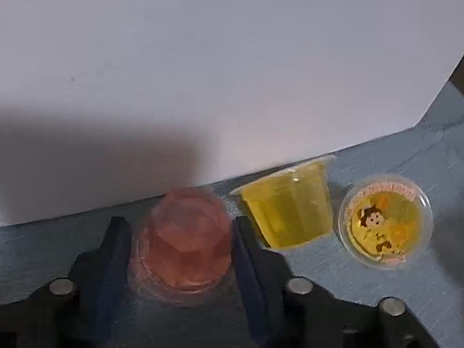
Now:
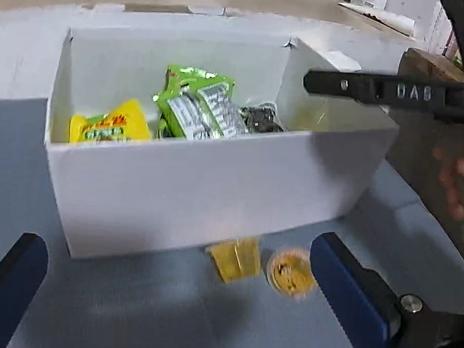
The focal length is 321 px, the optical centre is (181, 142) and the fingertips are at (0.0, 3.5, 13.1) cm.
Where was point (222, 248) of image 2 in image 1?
[262, 186]
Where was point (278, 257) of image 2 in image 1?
[360, 195]
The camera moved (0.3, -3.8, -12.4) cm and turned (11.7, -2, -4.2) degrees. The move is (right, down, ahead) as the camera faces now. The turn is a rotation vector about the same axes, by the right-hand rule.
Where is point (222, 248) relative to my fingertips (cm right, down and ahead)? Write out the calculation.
Match in image 1: (262, 186)
Lens distortion: small
Corrected for the turn = (262, 186) rotated by (-11.7, 2, 4.2) degrees = (273, 263)
Parallax in x = 273 - 222 = 51 px
Pixels from centre = 273 - 181 = 92 px
Depth = (focal length * move right - pixels from centre * move ahead) / parallax = (321 * 0.3 - 92 * (-12.4)) / 51 = (96.3 - (-1140.8)) / 51 = 1237.1 / 51 = 24.3 cm
Right of the camera ~ 3.2 cm
Down from the camera ~ 8.4 cm
Offset = (right, down, depth) - fingertips = (3.2, 8.4, 24.3) - (0.0, 3.5, 13.1) = (3.2, 4.9, 11.2) cm
Between the fingers? no
